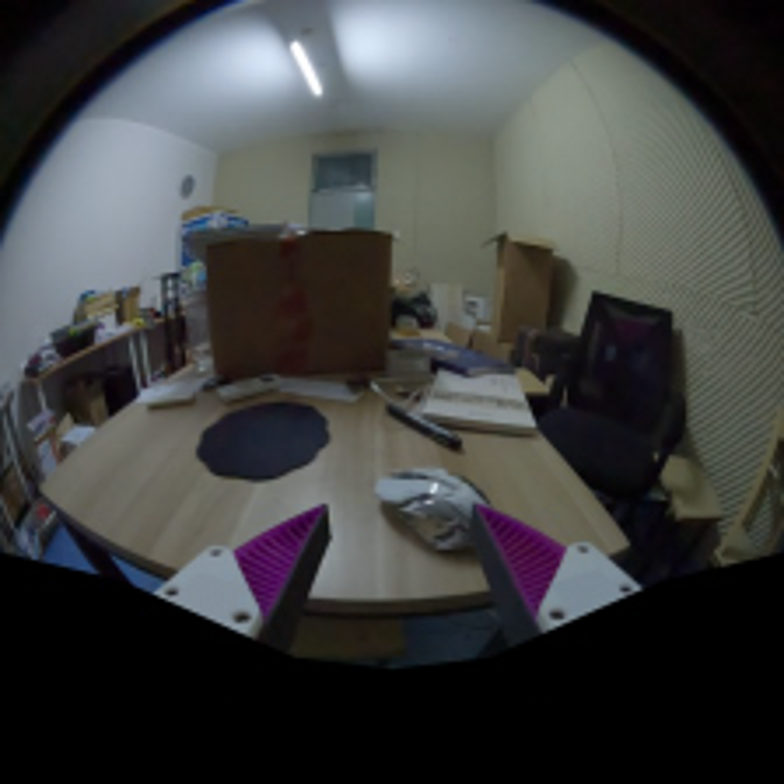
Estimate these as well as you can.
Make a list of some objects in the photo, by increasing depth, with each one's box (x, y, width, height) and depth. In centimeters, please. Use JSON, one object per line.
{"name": "dark round placemat", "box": [196, 402, 133, 78], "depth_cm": 39.5}
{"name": "black marker pen", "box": [388, 402, 74, 50], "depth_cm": 46.5}
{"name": "white notebook", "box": [420, 371, 116, 63], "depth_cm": 49.1}
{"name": "white notebook", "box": [136, 378, 70, 32], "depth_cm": 54.0}
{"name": "large cardboard box", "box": [206, 231, 186, 151], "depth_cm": 61.5}
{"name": "black office chair", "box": [539, 294, 147, 231], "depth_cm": 101.0}
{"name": "large cardboard box", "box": [486, 234, 70, 109], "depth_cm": 190.4}
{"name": "large cardboard box", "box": [469, 329, 45, 35], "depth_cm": 249.3}

